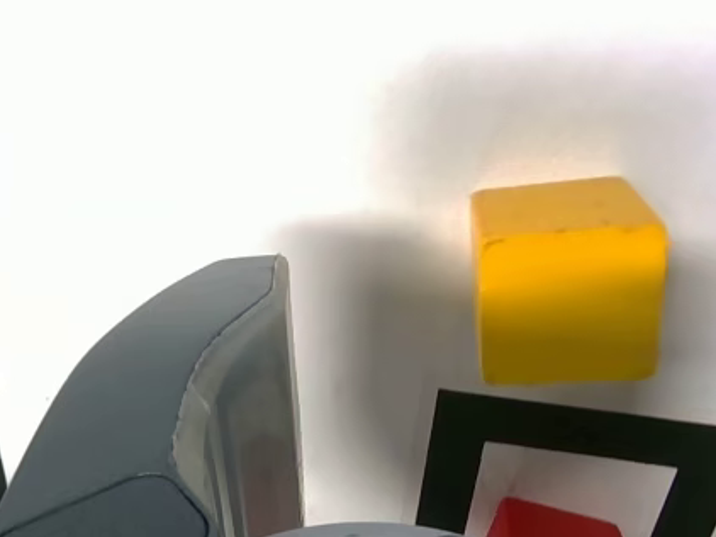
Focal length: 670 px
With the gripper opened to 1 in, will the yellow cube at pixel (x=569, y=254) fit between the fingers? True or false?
false

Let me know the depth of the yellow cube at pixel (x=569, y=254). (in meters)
It's 0.15 m away.

